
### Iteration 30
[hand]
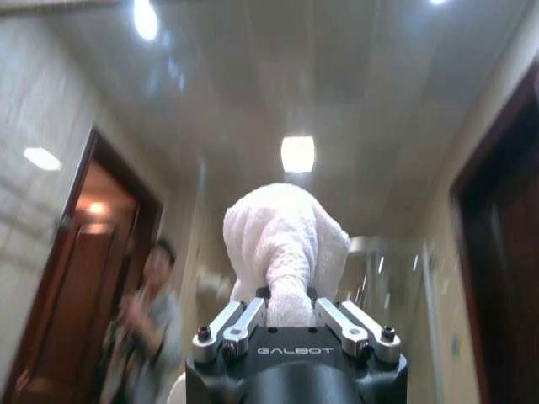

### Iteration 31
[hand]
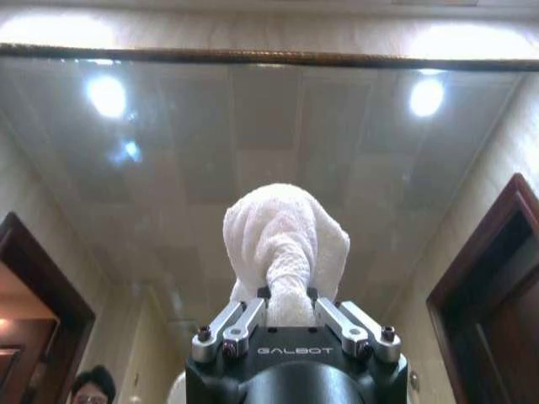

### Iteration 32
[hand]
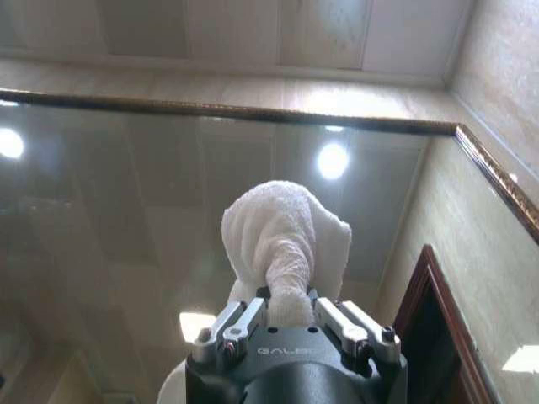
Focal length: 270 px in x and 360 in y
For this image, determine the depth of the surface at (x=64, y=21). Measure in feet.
3.4 ft
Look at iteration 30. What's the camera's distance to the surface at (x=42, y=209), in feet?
4.4 ft
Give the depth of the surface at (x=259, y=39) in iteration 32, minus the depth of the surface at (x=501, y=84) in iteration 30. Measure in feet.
-0.9 ft
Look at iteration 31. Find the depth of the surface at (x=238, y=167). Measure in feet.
4.4 ft
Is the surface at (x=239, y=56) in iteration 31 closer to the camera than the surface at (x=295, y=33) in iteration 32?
yes
